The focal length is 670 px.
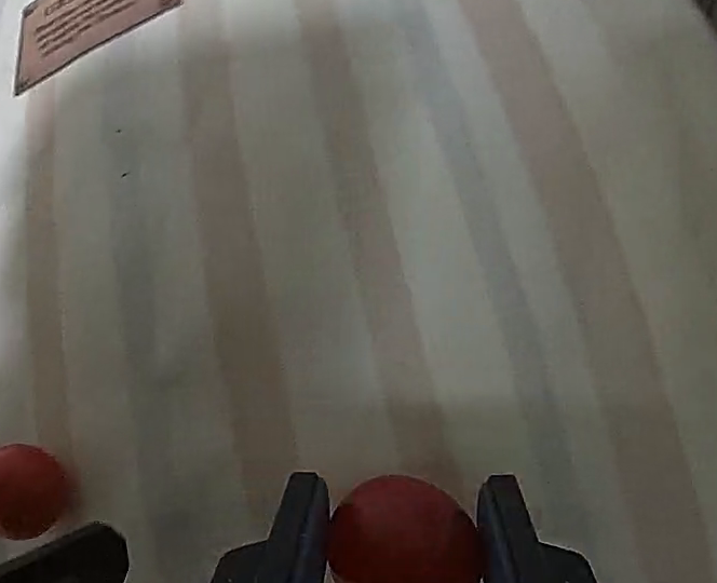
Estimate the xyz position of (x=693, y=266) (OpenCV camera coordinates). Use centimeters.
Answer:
(7.4, -0.6, 13.5)

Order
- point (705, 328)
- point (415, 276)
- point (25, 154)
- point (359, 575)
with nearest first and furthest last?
point (359, 575)
point (705, 328)
point (415, 276)
point (25, 154)

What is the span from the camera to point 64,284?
0.183 metres

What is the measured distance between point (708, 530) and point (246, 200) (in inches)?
5.34

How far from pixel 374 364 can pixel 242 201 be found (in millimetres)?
56

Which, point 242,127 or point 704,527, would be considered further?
point 242,127

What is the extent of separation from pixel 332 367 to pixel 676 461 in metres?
0.079

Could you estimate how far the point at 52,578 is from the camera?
10.6cm

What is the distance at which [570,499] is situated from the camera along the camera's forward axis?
0.130m

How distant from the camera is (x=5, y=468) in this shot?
145mm

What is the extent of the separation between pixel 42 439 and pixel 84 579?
7.2 centimetres

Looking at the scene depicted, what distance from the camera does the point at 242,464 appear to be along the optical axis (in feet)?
0.501

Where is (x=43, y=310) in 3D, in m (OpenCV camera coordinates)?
(-0.093, 0.005, 0.183)

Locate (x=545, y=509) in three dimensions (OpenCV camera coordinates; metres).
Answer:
(0.039, 0.045, 0.131)

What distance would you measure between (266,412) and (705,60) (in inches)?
5.51

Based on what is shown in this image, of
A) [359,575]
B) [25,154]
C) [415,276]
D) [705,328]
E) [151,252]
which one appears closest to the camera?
[359,575]

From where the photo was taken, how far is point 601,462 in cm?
13.0

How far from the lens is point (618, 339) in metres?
0.136

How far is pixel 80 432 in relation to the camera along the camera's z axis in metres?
0.168

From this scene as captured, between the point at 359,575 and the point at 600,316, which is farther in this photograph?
the point at 600,316

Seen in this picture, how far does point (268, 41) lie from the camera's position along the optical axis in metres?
0.183

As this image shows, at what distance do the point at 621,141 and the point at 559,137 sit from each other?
1.5cm

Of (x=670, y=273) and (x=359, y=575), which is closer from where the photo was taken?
(x=359, y=575)
